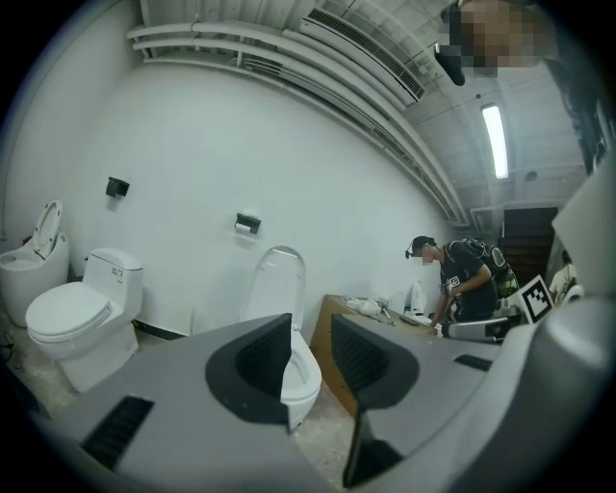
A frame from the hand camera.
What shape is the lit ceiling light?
A long, thin rectangle.
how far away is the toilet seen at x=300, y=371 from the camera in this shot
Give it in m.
About 0.63 m.
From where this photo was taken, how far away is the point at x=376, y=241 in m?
About 1.58 m.
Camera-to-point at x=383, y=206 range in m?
About 1.63 m.
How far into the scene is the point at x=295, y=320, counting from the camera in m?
About 0.90 m.
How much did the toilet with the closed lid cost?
Can't tell from the photo.
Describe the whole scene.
A wide-angle view shows a room with white walls, several white toilets, and pipes running along the ceiling. On the right, a person in dark clothes and a cap leans over a work surface, and a gripper's grey and black jaws fill the foreground.
